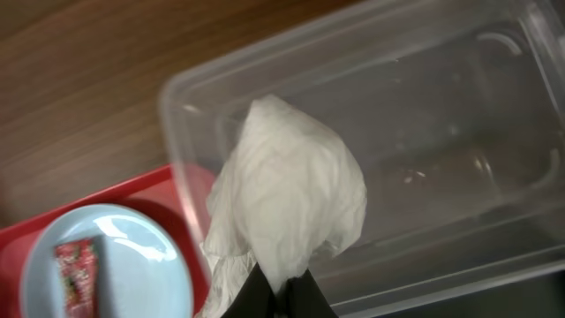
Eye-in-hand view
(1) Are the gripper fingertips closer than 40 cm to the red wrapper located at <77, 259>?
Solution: yes
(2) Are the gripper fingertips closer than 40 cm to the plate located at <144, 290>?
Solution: yes
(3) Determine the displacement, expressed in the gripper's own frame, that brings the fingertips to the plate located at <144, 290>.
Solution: 14.0 cm to the left / 17.3 cm down / 13.6 cm forward
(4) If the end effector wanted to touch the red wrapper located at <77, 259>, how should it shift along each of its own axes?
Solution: 21.2 cm to the left / 14.7 cm down / 15.1 cm forward
